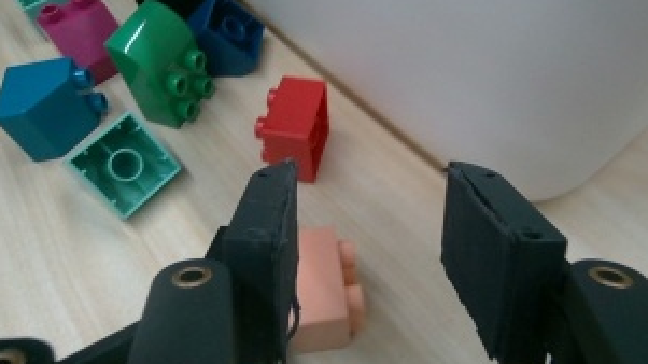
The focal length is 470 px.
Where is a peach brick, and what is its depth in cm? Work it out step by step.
Position in the image: (325, 288)
Endpoints: (328, 349), (335, 233)
Apparent span = sqrt((335 - 328)^2 + (349 - 233)^2) = 116 px
True span ≈ 3.7 cm
Distance from the camera = focal length * true span / apparent span = 470 * 3.7 / 116 = 15.0 cm
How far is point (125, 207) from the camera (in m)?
0.191
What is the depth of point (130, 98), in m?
0.237
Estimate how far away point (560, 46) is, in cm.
12.6
